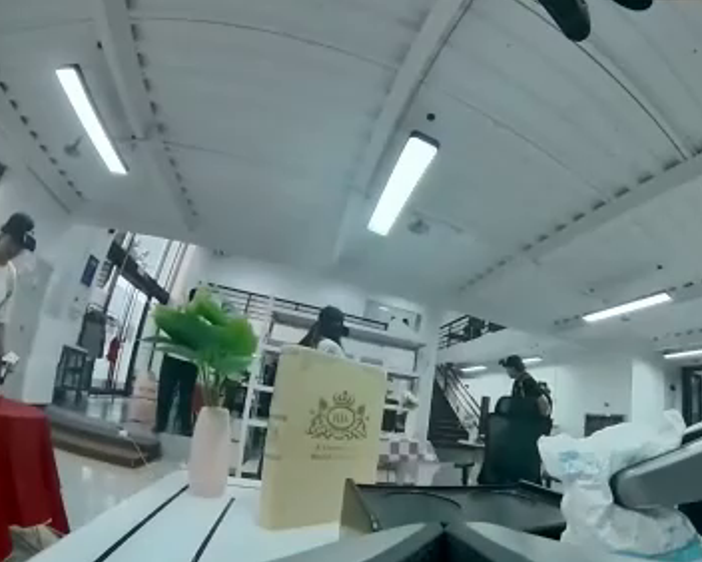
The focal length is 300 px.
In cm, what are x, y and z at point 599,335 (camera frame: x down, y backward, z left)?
(78.9, -421.9, -446.5)

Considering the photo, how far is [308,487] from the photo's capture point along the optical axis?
1.087 ft

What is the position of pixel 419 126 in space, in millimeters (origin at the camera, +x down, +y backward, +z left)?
(-1184, -2243, -451)

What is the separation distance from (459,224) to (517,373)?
178.9cm

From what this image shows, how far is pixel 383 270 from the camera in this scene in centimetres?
455.1

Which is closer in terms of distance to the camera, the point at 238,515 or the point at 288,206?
the point at 238,515

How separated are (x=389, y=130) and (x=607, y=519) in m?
2.34

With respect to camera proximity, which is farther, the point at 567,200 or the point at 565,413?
the point at 565,413

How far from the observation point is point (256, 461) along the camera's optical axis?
10.741 ft

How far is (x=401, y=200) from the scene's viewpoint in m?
2.47

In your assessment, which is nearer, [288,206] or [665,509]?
[665,509]

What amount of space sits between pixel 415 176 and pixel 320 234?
6.512 feet

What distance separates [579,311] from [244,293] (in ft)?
22.28

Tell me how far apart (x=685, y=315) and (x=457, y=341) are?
4163 mm

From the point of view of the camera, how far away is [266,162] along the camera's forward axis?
3.01 metres

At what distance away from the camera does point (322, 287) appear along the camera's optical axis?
7.20 metres

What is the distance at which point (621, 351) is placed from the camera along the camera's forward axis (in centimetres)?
388.1

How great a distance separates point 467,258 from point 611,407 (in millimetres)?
3881

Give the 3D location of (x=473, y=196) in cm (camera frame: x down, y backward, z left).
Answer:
(-84.0, -272.1, -109.2)

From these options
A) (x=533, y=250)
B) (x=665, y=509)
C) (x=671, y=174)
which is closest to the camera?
(x=665, y=509)

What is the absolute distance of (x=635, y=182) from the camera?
181.0 cm

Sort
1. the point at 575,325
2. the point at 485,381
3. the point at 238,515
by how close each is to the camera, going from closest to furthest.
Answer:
the point at 238,515 < the point at 575,325 < the point at 485,381

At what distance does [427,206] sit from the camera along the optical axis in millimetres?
3050
